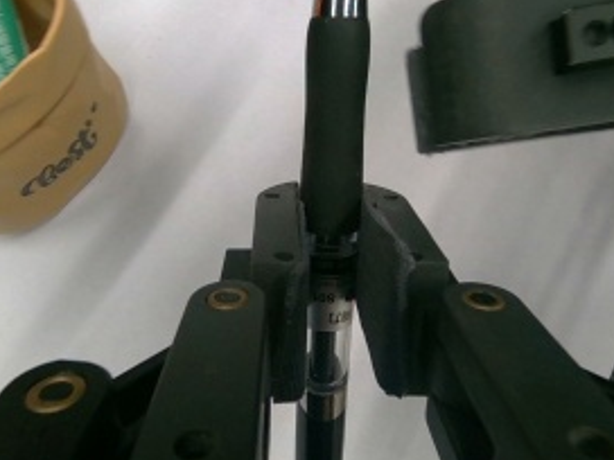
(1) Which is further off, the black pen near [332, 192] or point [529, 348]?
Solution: the black pen near [332, 192]
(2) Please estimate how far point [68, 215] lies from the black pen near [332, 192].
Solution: About 14.4 centimeters.
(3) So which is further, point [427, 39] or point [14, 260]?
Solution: Point [14, 260] is more distant.
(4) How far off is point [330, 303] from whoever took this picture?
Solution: Maybe 9.7 centimeters.
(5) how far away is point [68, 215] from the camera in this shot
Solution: It's 19.4 centimeters away.
